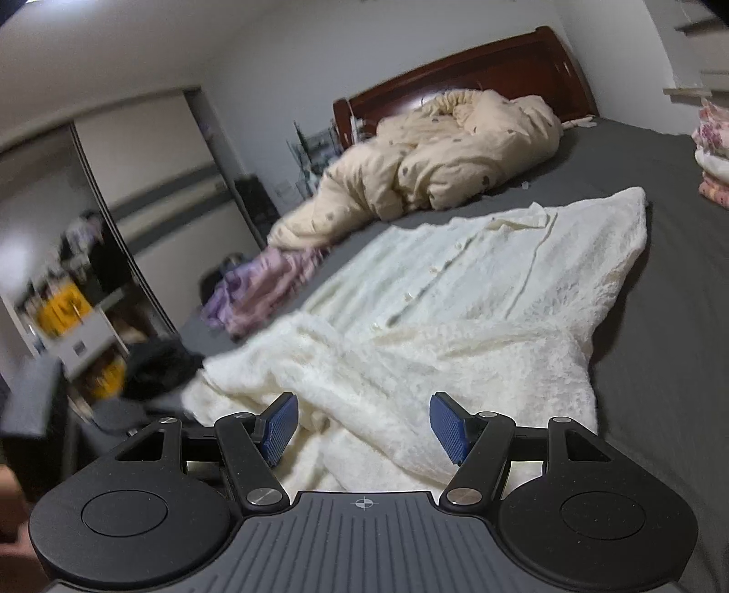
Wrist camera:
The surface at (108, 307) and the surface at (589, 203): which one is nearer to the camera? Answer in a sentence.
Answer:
The surface at (108, 307) and the surface at (589, 203) differ in depth, and the closer of them is the surface at (589, 203).
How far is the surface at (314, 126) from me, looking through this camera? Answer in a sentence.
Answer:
The photo places the surface at (314, 126) at a depth of 2.12 m.
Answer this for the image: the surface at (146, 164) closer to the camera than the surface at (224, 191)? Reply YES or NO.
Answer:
YES
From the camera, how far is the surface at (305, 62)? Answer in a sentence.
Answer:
From where the picture was taken, the surface at (305, 62) is about 1.85 m away.
